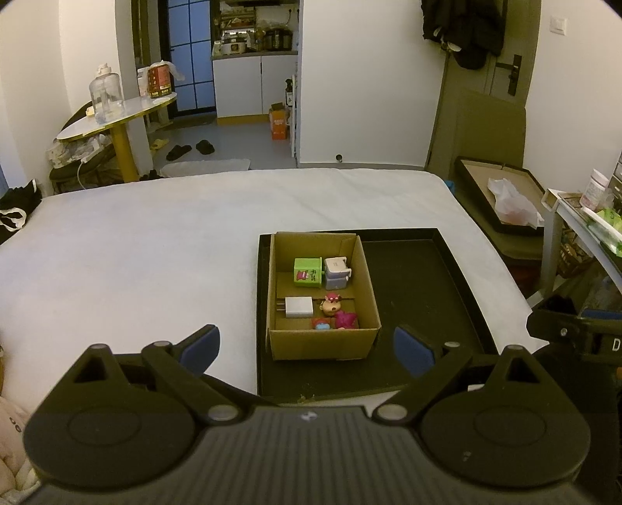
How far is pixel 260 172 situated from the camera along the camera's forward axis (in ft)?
2.932

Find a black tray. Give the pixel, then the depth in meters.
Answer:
(427, 280), 0.559 meters

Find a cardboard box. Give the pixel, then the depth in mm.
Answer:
[322,338], 372 mm

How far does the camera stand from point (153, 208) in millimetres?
742

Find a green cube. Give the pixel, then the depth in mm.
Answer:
(306, 272), 494 mm

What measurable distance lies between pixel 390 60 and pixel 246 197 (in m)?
1.350

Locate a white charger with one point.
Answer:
(298, 306)

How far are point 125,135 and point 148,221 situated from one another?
2.008ft

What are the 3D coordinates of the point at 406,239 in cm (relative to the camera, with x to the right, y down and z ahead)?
(22.7, -4.7, 63.7)

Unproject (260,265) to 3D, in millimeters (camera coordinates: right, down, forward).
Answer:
(-91, 11, 560)

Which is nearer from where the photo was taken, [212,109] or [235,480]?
[235,480]

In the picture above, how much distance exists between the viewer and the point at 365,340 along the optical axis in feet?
1.249

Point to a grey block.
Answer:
[337, 272]

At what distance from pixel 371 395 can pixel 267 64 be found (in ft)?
9.291

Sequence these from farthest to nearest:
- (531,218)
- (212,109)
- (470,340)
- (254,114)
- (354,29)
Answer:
(212,109)
(254,114)
(354,29)
(531,218)
(470,340)

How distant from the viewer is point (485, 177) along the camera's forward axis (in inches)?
33.51

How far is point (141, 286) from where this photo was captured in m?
0.528

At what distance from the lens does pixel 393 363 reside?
428 mm

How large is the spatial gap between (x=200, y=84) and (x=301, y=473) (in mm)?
3592

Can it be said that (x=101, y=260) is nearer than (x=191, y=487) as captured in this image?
No

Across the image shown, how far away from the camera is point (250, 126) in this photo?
2584mm

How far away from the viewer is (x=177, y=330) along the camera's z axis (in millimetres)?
460
